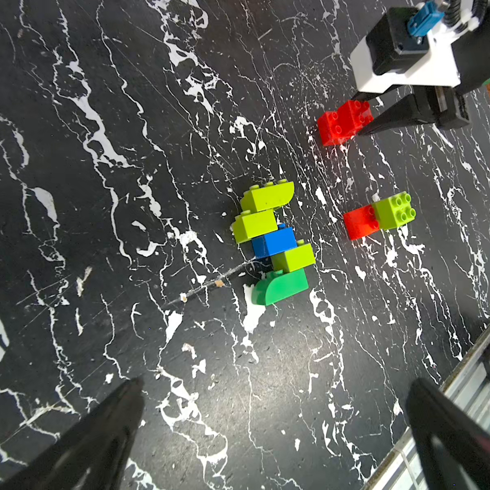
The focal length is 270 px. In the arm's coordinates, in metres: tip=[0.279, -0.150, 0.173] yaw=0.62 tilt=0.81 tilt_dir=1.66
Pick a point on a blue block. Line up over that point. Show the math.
Blue block: at (276, 242)
Spot straight below the gripper: (190, 339)
Gap right in the image ≈ 0.065 m
Gap up in the image ≈ 0.079 m
Image right, in the arm's axes = (cos(yaw), sin(yaw)) = (cos(0.62), sin(0.62)) = (0.814, 0.581)
Image up, in the arm's axes = (-sin(yaw), cos(yaw)) = (-0.581, 0.814)
Move = gap right × image right + gap up × image up = 0.065 × (0.814, 0.581) + 0.079 × (-0.581, 0.814) = (0.007, 0.102) m
Target = tip + move = (0.279, -0.150) + (0.007, 0.102) = (0.286, -0.048) m
Distance to move = √(0.007² + 0.102²) = 0.102 m
Lined up before the move (within 0.02 m)? 0.102 ≥ 0.02, so no
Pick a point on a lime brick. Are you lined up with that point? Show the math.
Lime brick: at (393, 210)
Spot straight below the gripper: (190, 339)
Gap right in the image ≈ 0.190 m
Gap up in the image ≈ 0.119 m
Image right, in the arm's axes = (cos(yaw), sin(yaw)) = (cos(0.62), sin(0.62)) = (0.814, 0.581)
Image up, in the arm's axes = (-sin(yaw), cos(yaw)) = (-0.581, 0.814)
Move = gap right × image right + gap up × image up = 0.190 × (0.814, 0.581) + 0.119 × (-0.581, 0.814) = (0.086, 0.207) m
Target = tip + move = (0.279, -0.150) + (0.086, 0.207) = (0.365, 0.057) m
Distance to move = √(0.086² + 0.207²) = 0.224 m
Lined up (within 0.02 m)? 0.224 ≥ 0.02, so no
